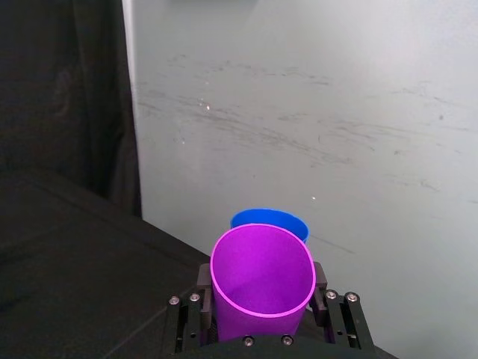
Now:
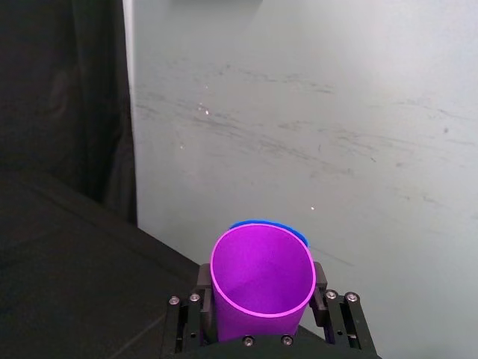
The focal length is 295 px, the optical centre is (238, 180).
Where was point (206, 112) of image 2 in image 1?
[207, 107]
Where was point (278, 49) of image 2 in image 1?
[276, 43]
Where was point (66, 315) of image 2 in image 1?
[80, 302]
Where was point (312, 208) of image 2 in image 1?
[313, 197]
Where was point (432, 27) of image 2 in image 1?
[425, 16]
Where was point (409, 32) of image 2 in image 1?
[404, 22]
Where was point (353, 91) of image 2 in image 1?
[350, 82]
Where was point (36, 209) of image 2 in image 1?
[45, 205]
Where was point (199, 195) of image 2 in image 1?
[202, 189]
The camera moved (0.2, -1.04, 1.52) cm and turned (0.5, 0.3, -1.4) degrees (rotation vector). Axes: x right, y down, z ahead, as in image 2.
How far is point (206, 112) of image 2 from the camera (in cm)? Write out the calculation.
In image 1: (207, 107)
Lens distortion: small
With the camera's turn undone = (207, 107) rotated by (-0.5, -0.3, 1.4) degrees = (207, 109)
Disparity in y = 109 - 112 = -3 px, too small to triangulate
Estimated depth ≈ 74.5 cm
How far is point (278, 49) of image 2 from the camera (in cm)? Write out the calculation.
In image 1: (276, 43)
Lens distortion: small
With the camera's turn undone = (276, 43) rotated by (-0.5, -0.3, 1.4) degrees = (278, 47)
Disparity in y = 47 - 49 = -2 px, too small to triangulate
Estimated depth ≈ 59.2 cm
